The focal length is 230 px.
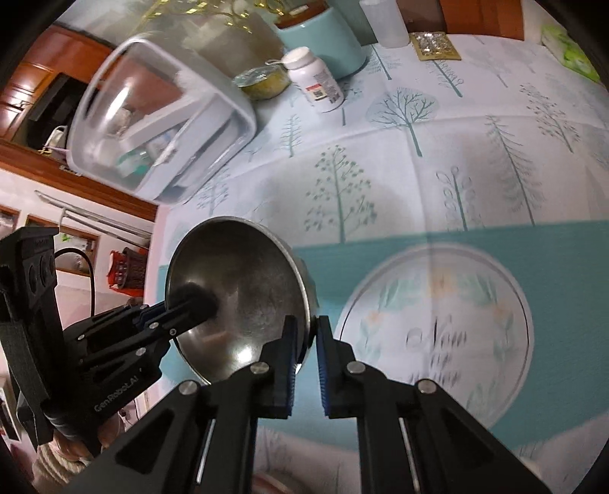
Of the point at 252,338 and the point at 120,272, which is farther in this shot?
the point at 120,272

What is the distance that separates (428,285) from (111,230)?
154.8 cm

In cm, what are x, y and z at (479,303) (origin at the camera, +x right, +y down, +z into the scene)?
(15.3, 3.7, 16.1)

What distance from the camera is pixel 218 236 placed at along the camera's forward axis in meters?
0.14

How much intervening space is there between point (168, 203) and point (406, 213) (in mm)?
411

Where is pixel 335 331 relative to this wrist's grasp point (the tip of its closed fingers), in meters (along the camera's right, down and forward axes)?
(0.028, 0.033, 0.094)

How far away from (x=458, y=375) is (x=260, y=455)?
269 mm

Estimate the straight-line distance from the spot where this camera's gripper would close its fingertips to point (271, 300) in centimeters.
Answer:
3.1

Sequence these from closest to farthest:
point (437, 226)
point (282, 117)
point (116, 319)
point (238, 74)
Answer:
point (116, 319), point (437, 226), point (282, 117), point (238, 74)

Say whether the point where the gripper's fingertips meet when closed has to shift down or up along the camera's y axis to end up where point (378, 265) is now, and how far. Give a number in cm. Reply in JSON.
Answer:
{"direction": "up", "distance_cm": 3.3}

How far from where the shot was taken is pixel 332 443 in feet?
0.64

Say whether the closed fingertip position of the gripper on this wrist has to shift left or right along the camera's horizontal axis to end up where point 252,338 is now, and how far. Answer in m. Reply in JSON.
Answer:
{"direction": "left", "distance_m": 0.038}

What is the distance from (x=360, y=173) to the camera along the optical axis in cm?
24.1

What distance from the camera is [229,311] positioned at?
157 mm

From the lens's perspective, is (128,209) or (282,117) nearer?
(282,117)

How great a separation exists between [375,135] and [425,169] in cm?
7.7

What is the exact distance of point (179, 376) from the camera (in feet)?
1.11

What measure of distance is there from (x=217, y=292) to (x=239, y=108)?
0.28m

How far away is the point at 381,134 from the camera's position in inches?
9.30

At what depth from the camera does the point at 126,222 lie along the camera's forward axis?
1113 mm

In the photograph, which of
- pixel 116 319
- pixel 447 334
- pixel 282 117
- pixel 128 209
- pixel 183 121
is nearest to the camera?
pixel 116 319

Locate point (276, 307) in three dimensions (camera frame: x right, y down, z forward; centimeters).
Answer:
(-1.8, 2.9, 14.5)

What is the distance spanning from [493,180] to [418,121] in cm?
11.2

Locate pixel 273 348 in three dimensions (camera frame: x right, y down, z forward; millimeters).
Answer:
(-14, 37, 95)

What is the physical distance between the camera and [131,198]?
3.034 ft

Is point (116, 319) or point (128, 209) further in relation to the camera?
point (128, 209)

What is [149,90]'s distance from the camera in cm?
23.3
